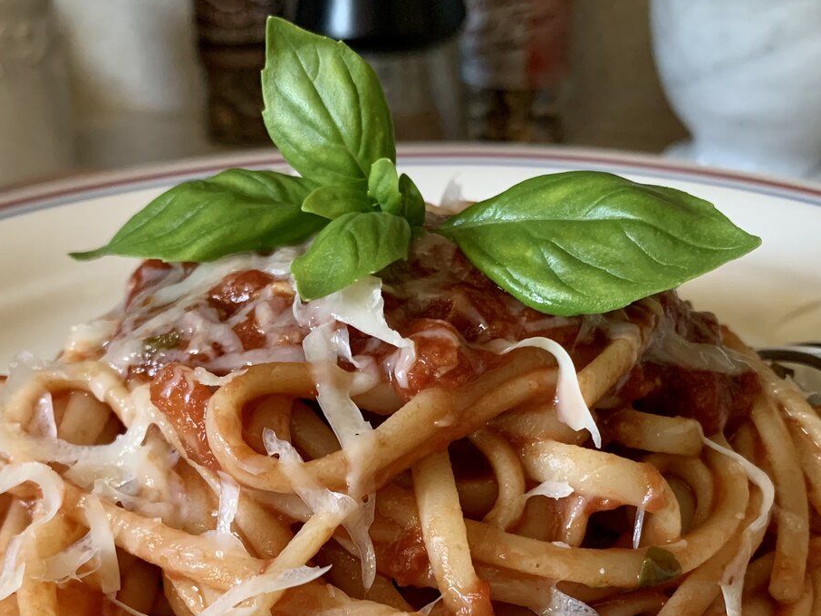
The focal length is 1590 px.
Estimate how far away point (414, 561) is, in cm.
22.3
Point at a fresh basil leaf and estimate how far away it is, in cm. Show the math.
Location: (594, 241)
Opposite edges: (440, 232), (759, 241)
Size in the image = √((759 - 440)² + (241 - 232)²) = 319 px
Physical size ≈ 4.3 cm
Distance = focal length × physical size / size in the image = 1590 × 4.3 / 319 = 21.4 cm
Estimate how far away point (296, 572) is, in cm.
21.1
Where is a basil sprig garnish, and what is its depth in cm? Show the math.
Location: (386, 208)
Opposite edges: (73, 255), (758, 244)
Size in the image = √((758 - 73)² + (255 - 244)²) = 685 px
Physical size ≈ 9.7 cm
Distance = focal length × physical size / size in the image = 1590 × 9.7 / 685 = 22.5 cm
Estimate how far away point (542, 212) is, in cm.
22.2
